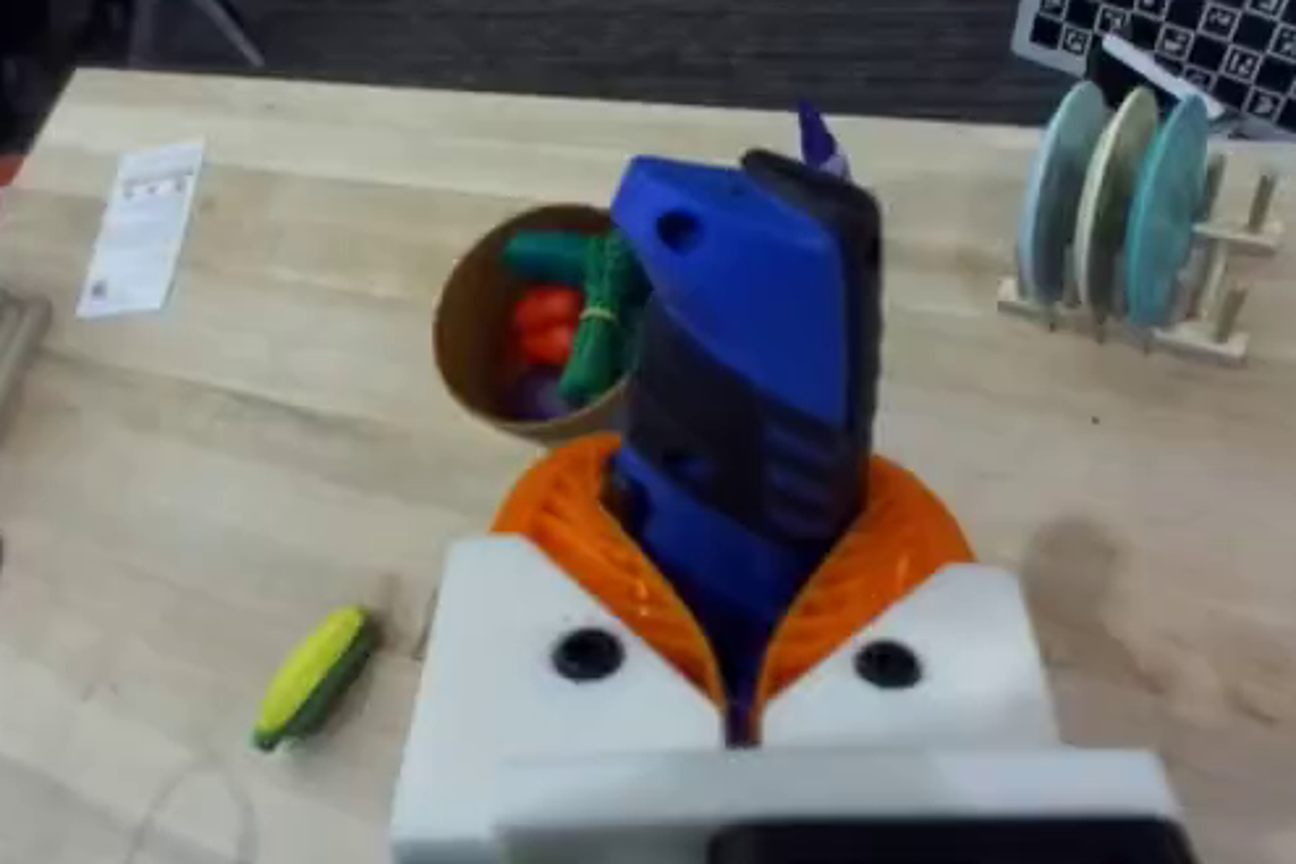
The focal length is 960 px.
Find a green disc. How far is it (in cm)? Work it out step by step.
Pixel: (1080, 119)
Edge pixels: (1030, 296), (1083, 83)
Apparent size = √((1083 - 1030)² + (296 - 83)²) = 219 px
Real size ≈ 10.4 cm
Distance from the camera = focal length · real size / apparent size = 960 · 10.4 / 219 = 45.6 cm
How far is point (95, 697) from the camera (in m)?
0.628
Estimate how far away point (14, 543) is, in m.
0.700
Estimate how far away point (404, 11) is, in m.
2.147
